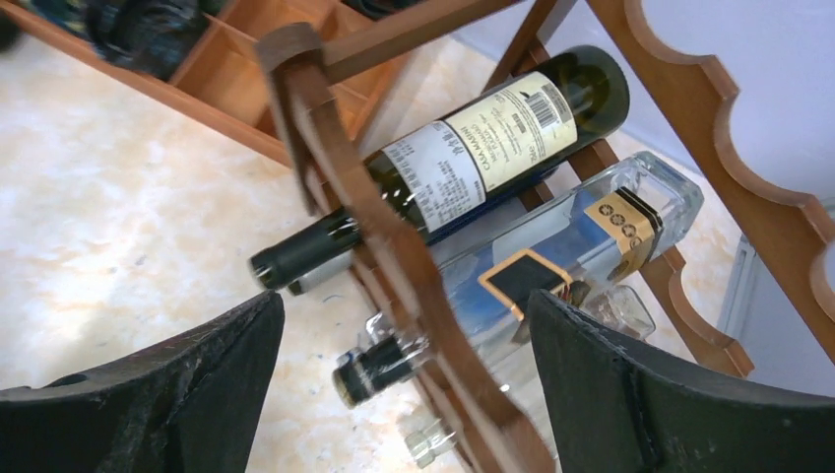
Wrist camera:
If the gripper moved right, as seen from its wrist camera, would that carry it toward the brown label seen at (627, 219)?
(a) yes
(b) no
Answer:
a
Suppose a light puff of air blows the brown label seen at (627, 219) slightly toward the camera's right. Do the brown label seen at (627, 219) and the white label seen at (433, 163) end up further apart or closer together?
(a) closer together
(b) further apart
Answer:
b
